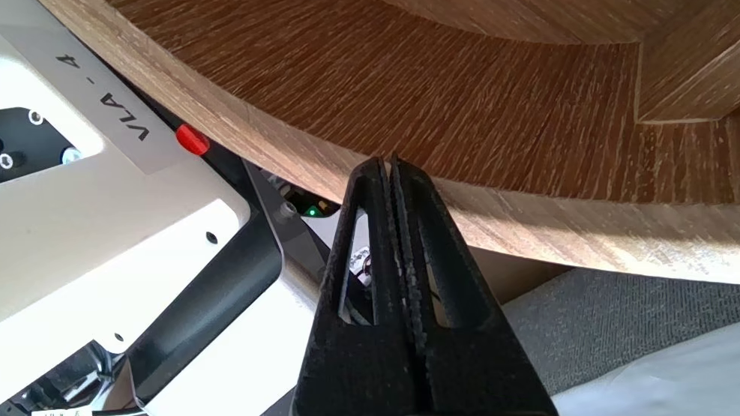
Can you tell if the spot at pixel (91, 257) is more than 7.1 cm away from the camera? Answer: yes
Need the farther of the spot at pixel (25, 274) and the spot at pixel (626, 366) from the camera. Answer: the spot at pixel (626, 366)
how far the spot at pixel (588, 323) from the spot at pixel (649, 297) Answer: around 6.1 cm
